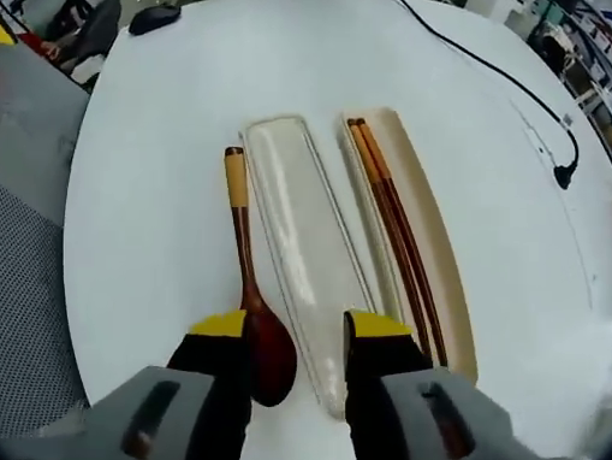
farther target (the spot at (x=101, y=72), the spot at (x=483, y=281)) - The spot at (x=101, y=72)
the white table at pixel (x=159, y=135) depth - 19 cm
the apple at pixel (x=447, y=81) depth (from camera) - Not found
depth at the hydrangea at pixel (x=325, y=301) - Can't see any hydrangea
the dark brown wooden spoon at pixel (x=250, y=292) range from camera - 16 cm
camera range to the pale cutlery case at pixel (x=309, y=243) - 17 cm
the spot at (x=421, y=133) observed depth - 22 cm
